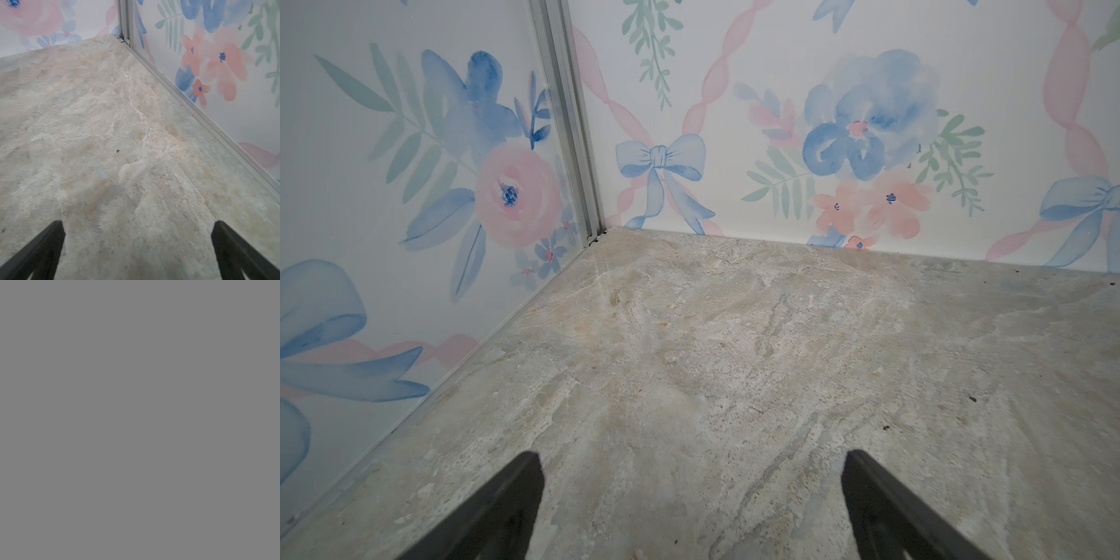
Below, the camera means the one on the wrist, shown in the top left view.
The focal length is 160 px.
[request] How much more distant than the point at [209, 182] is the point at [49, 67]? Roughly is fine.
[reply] 15 centimetres
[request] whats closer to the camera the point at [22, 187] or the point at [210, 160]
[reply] the point at [22, 187]
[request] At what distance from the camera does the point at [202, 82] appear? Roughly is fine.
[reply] 29 centimetres
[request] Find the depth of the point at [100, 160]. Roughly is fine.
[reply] 22 centimetres
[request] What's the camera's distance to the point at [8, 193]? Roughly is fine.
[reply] 19 centimetres
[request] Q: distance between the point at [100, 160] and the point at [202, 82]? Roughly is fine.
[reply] 22 centimetres
